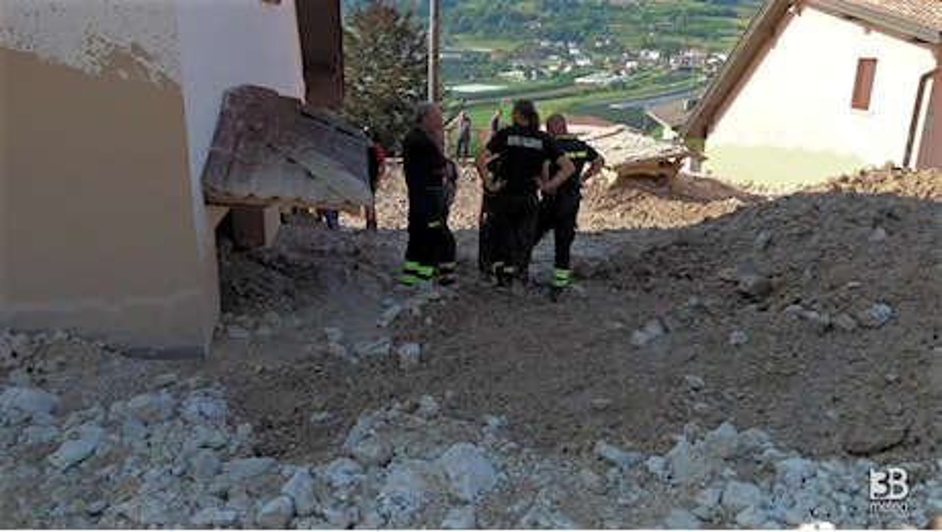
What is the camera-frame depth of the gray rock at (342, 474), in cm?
415.6
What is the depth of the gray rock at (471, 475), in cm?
408.6
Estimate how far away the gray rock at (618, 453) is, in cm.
431.2
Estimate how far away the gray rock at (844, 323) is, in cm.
572.9
